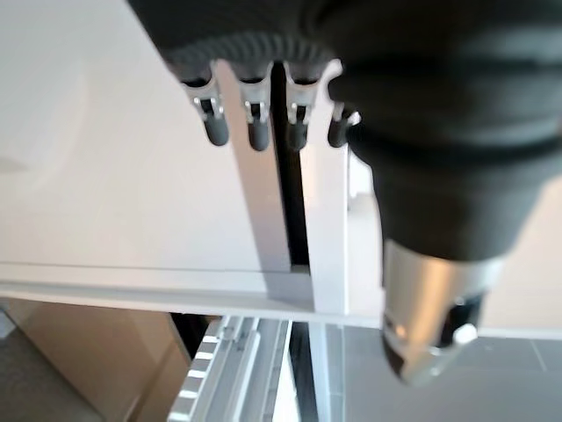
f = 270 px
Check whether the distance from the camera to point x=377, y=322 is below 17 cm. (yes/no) No.
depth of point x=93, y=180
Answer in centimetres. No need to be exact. Somewhere near 33 cm.
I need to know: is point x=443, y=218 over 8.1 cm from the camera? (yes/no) No.
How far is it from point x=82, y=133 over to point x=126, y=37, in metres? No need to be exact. Close to 0.12 m.
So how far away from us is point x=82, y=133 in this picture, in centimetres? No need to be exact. About 30 cm.
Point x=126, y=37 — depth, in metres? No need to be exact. 0.24 m or so.
